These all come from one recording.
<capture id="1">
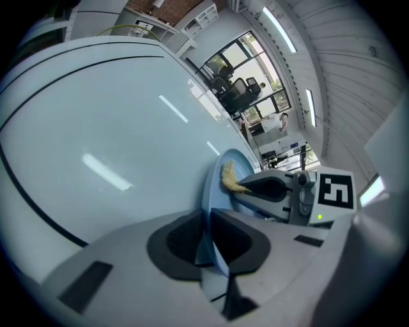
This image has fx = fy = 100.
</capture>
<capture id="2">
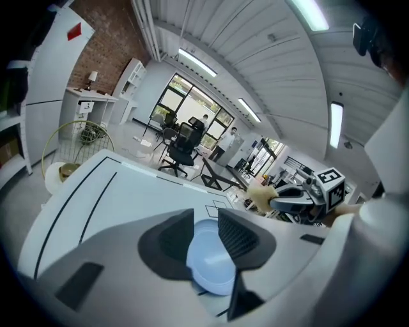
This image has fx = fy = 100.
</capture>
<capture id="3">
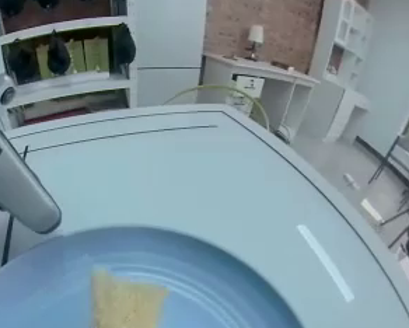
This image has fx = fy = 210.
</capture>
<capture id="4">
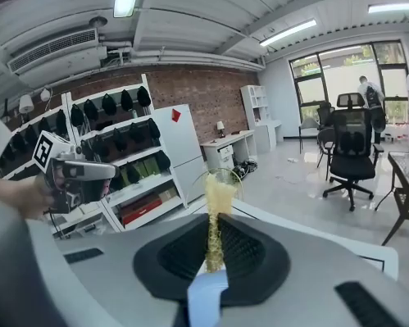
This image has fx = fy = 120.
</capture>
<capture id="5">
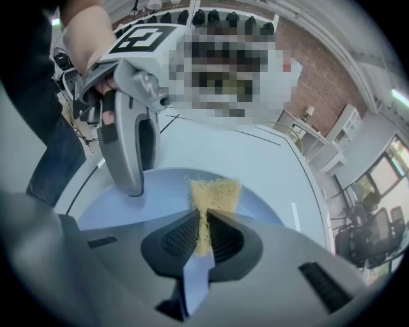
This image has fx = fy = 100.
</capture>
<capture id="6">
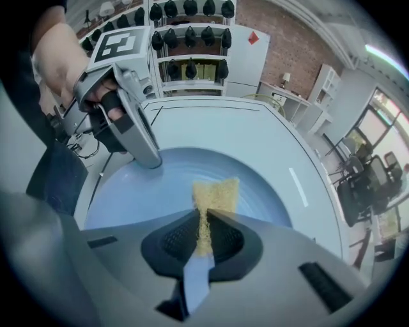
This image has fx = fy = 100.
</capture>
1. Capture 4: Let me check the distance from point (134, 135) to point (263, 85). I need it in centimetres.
424.7
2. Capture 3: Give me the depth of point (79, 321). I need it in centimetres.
10.6
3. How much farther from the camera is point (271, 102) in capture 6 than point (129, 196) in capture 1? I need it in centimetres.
131.7
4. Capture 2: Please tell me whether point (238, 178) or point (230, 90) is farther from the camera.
point (238, 178)
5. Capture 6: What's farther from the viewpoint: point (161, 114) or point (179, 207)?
point (161, 114)
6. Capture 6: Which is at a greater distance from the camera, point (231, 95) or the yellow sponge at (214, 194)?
point (231, 95)
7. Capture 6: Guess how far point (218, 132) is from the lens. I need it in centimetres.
22.4
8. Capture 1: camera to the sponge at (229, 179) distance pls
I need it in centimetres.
17.9
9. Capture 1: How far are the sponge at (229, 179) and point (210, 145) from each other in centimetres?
8.4
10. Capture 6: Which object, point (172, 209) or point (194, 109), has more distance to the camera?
point (194, 109)
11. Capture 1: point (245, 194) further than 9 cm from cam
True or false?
True.
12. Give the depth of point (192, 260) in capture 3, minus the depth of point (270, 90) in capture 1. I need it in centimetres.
-281.5
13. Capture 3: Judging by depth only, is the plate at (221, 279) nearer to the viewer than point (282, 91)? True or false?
True.
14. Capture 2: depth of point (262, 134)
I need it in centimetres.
423.8
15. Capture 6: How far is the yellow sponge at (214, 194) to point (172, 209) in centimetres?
6.2
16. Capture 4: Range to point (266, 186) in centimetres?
183.2
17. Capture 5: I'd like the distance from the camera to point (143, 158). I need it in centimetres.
13.5
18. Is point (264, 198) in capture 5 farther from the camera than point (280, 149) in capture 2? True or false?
False.
